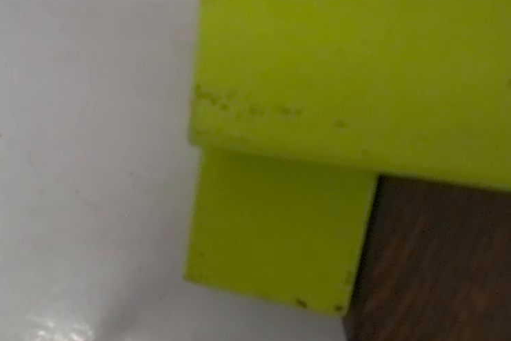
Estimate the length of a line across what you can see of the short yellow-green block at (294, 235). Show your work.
Actual size ≈ 2.9 cm
Edge pixels: (191, 220), (362, 245)
Apparent size = √((362 − 191)² + (245 − 220)²) = 173 px
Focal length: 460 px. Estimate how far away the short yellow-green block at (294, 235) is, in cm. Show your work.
Depth = focal length × actual size ÷ apparent size = 460 × 2.9 ÷ 173 = 7.7 cm
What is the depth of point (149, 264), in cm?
10.1
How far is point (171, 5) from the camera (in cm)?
8.9
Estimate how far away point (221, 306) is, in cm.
10.0
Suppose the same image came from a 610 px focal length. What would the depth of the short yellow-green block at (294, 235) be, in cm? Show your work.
Depth = focal length × actual size ÷ apparent size = 610 × 2.9 ÷ 173 = 10.2 cm
